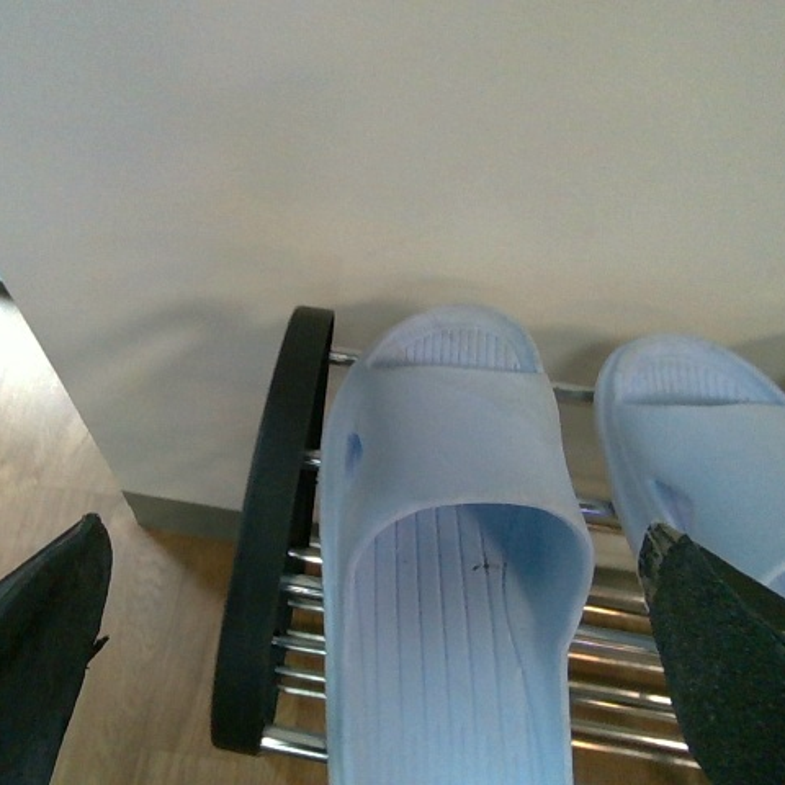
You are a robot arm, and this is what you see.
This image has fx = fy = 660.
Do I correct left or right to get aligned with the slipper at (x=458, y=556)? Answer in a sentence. That's right.
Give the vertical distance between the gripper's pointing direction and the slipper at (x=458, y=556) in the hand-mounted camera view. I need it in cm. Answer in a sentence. The slipper at (x=458, y=556) is 11.5 cm down.
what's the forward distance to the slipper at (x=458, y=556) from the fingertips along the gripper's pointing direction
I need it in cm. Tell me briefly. 11.7 cm along the approach axis.
